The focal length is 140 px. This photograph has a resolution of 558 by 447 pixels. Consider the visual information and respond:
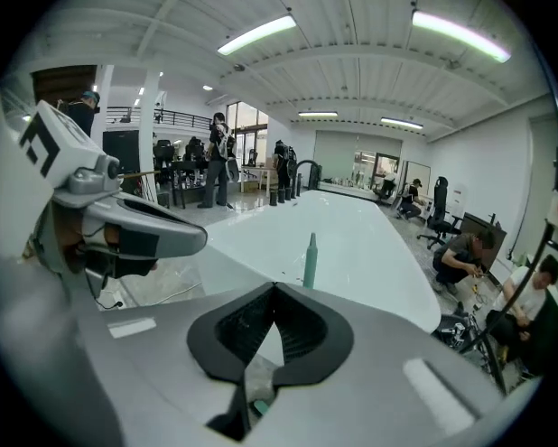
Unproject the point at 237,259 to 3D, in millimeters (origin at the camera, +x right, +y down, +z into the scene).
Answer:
(-99, 88, 316)

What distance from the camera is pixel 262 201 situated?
3.024 metres

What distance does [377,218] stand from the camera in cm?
77.8

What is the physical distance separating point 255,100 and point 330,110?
7.300 feet

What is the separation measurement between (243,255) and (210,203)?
97.40 inches

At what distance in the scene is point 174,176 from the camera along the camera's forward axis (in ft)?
7.577

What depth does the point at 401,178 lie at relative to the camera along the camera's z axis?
12.045 ft

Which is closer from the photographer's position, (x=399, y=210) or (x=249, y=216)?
(x=249, y=216)

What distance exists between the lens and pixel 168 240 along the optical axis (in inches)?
3.41

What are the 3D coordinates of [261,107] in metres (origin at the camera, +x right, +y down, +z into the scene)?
(-0.531, -3.562, 3.379)

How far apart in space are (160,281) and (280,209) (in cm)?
102.4

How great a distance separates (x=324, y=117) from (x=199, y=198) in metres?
5.040

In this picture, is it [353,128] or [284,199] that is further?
[353,128]

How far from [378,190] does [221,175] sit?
502.3 cm

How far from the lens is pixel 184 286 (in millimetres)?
793

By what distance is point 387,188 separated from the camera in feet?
12.466

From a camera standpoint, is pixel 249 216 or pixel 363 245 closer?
pixel 363 245

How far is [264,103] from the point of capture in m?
3.351

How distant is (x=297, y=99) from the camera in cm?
310.1

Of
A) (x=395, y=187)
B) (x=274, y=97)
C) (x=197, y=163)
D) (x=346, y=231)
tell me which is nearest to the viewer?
(x=346, y=231)

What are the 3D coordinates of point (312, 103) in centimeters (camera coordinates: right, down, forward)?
(97.1, -340.2, 304.9)

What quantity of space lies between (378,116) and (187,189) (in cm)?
565.8

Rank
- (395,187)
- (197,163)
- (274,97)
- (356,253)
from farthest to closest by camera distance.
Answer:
(395,187), (274,97), (197,163), (356,253)
